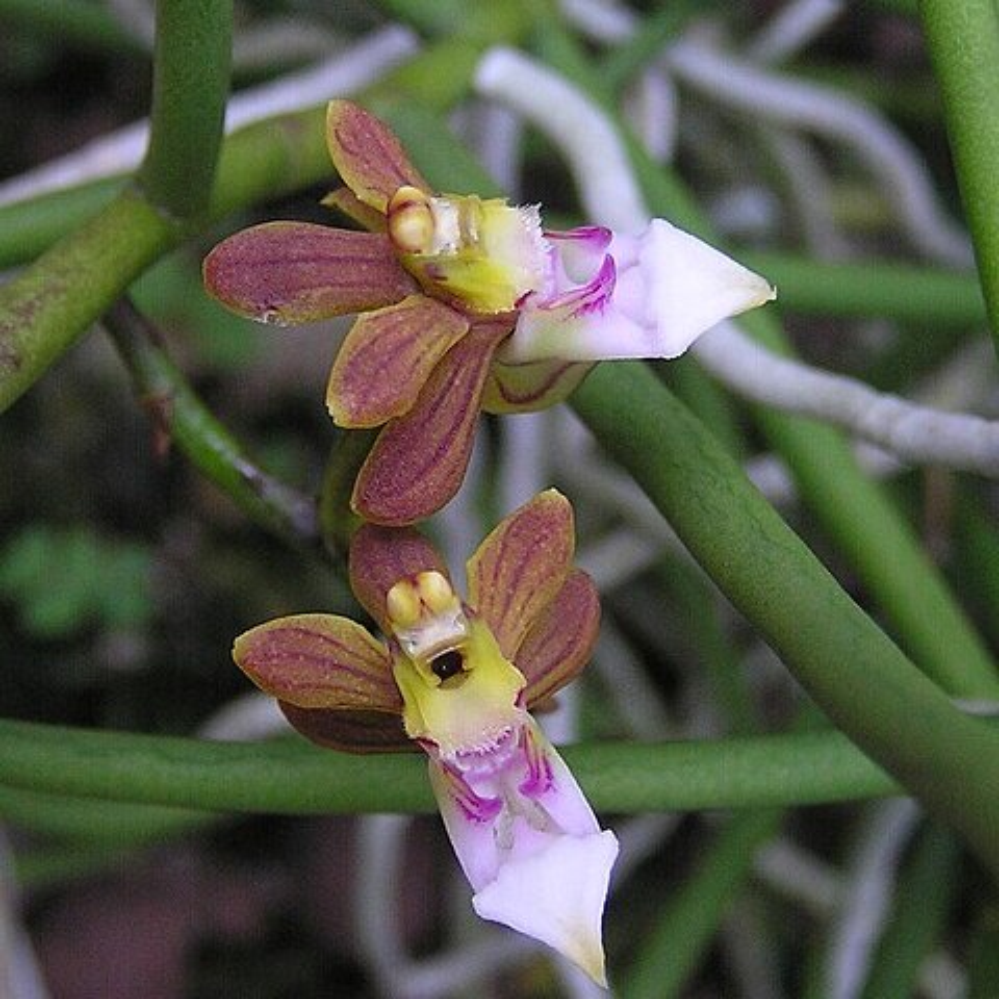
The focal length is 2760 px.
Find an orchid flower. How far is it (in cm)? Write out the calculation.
Location: (463, 309)
Edge pixels: (209, 288), (771, 296)
Apparent size = √((771 - 209)² + (296 - 288)²) = 562 px
True size ≈ 1.7 cm
Depth = focal length · true size / apparent size = 2760 · 1.7 / 562 = 8.3 cm
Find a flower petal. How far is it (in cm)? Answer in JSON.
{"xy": [531, 846], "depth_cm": 8.2}
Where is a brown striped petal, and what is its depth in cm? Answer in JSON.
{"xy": [304, 273], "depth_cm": 8.6}
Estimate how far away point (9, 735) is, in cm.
9.4
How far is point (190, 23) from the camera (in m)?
0.089
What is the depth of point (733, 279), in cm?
8.5
